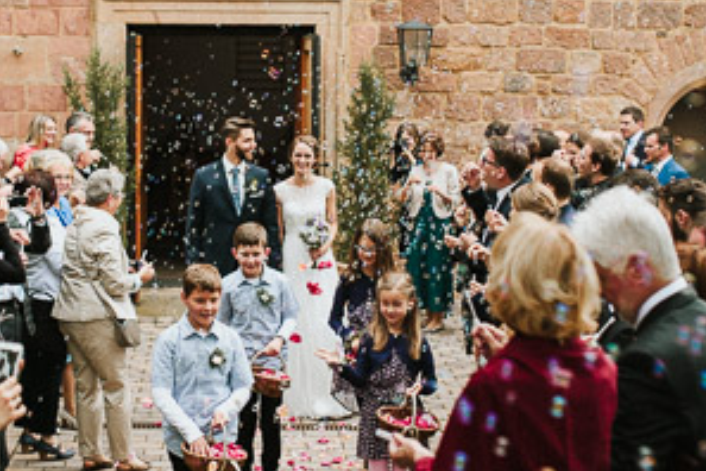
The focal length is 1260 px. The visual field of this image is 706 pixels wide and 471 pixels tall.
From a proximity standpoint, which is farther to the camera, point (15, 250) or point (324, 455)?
point (324, 455)

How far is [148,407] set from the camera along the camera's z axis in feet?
30.9

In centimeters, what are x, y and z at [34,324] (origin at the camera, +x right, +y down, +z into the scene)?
(-199, 56, 779)

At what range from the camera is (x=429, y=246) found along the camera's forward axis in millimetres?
11912

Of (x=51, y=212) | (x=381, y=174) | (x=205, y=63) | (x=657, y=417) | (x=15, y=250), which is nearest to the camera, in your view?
(x=657, y=417)

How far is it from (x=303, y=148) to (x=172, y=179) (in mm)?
8603

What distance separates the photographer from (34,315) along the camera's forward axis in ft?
25.6

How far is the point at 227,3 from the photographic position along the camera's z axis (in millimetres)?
13078

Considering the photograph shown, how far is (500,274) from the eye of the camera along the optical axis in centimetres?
337

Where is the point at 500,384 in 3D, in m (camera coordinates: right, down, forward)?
(0.38, 0.38, 3.34)

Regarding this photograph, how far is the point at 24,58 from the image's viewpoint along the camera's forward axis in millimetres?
12809

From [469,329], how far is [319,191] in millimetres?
1980

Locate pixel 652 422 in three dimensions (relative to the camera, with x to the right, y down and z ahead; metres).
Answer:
(0.77, 0.48, 3.39)

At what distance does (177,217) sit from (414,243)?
20.3ft

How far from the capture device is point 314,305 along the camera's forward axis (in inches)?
370

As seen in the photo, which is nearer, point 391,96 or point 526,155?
point 526,155

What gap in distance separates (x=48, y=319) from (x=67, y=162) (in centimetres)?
109

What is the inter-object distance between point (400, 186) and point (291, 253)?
10.5 feet

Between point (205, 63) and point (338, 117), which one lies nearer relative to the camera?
point (338, 117)

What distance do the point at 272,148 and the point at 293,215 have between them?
809 cm

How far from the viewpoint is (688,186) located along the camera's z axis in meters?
6.25

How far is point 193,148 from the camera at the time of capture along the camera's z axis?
18927 mm

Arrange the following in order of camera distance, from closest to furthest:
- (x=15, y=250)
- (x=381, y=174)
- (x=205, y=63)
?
(x=15, y=250) < (x=381, y=174) < (x=205, y=63)
